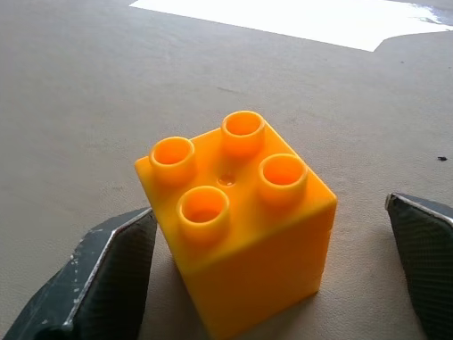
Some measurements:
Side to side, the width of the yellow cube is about 3 cm.
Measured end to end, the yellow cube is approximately 5 cm.
